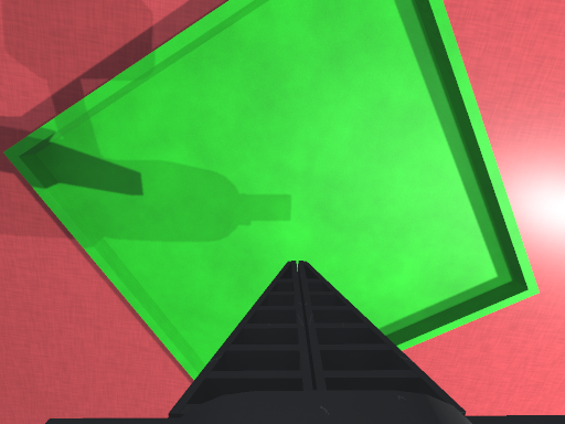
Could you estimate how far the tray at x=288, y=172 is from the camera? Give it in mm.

around 230 mm

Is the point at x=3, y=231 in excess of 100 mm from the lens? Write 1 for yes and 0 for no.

1

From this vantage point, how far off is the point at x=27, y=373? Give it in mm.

around 296 mm

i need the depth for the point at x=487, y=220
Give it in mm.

around 243 mm

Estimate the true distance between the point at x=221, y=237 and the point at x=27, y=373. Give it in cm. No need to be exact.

around 25 cm

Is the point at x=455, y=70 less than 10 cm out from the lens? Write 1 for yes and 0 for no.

0

